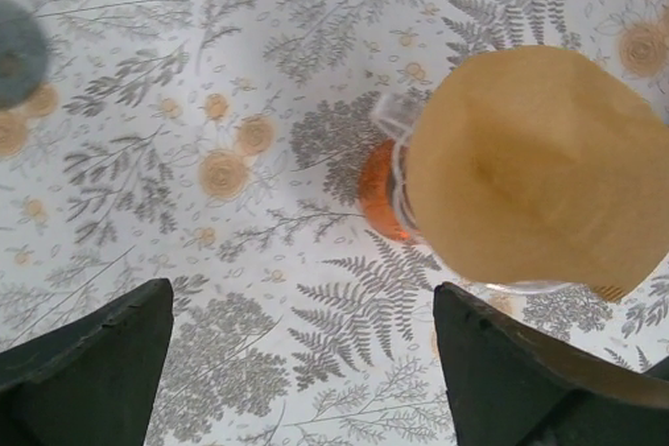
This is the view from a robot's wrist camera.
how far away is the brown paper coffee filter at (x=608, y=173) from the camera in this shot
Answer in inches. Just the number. 8.3
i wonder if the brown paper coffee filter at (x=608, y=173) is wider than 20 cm no
